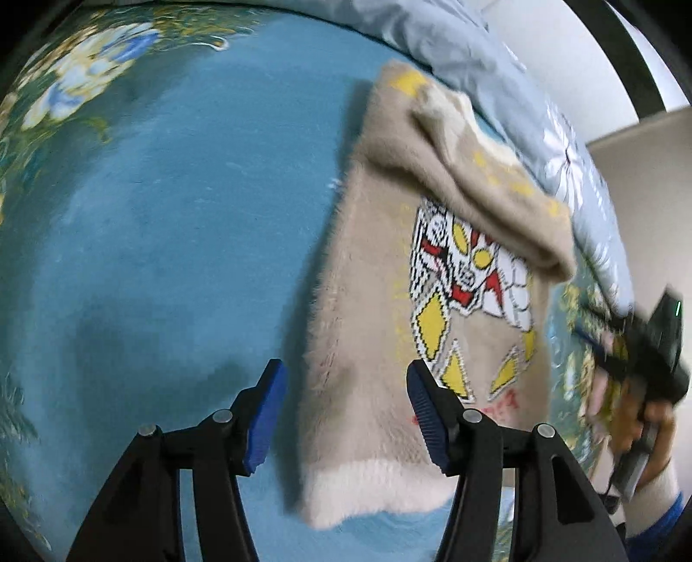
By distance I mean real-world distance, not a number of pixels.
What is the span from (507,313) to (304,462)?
24.4cm

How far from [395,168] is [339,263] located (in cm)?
11.0

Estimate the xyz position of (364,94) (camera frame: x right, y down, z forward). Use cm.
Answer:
(2.1, -21.3, 22.4)

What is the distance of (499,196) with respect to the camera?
0.780 feet

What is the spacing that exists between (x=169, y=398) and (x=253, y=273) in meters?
0.097

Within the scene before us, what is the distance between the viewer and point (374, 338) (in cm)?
18.4

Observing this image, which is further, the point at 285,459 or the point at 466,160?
the point at 466,160

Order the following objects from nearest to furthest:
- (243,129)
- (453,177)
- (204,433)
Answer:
1. (204,433)
2. (243,129)
3. (453,177)

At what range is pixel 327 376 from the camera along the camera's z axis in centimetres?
16.5

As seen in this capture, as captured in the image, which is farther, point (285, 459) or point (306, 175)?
point (306, 175)

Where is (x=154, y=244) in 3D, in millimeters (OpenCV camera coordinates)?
(-121, -33, 136)

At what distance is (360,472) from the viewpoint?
0.165 meters

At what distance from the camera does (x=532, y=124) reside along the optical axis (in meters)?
0.320

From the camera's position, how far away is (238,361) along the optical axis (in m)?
0.151

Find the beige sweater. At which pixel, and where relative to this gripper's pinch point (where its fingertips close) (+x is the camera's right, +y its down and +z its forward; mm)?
[372, 346], offset (19, 0, 52)

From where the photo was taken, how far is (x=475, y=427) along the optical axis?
0.225ft

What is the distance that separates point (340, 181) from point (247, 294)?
112 millimetres

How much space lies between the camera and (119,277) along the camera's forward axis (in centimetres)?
12.3
